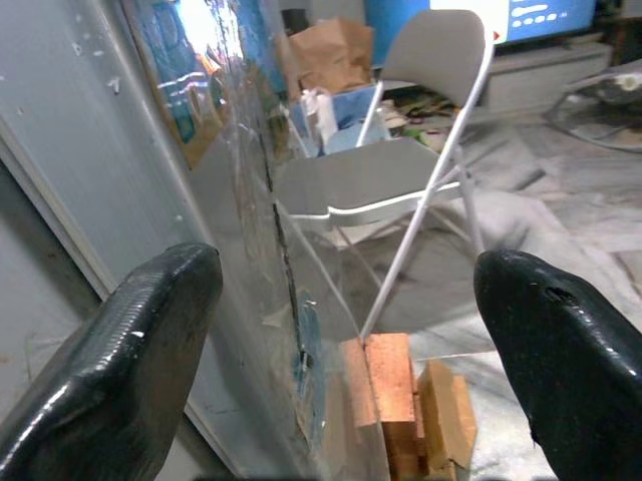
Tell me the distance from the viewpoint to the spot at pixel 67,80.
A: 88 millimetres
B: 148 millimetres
A: 88 millimetres
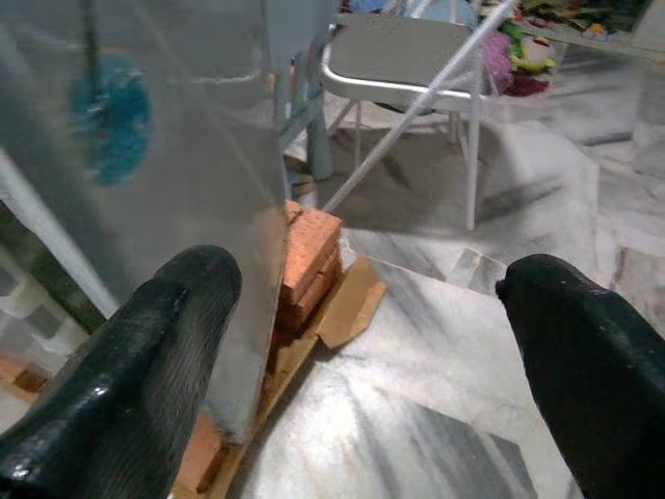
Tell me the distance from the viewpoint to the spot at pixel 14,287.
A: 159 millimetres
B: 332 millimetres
B: 332 millimetres
